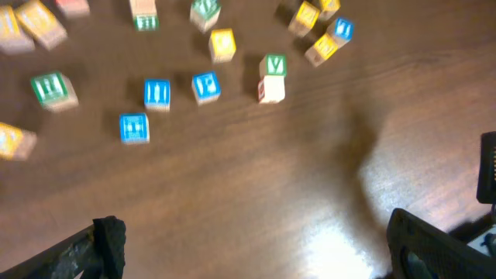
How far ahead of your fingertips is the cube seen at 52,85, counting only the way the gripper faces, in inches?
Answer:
It's 8.4 in.
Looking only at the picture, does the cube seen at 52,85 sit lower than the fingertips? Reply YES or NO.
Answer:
NO.
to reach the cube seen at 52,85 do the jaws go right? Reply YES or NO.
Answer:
NO
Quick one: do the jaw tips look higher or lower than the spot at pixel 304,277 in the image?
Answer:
The jaw tips are higher in the image.
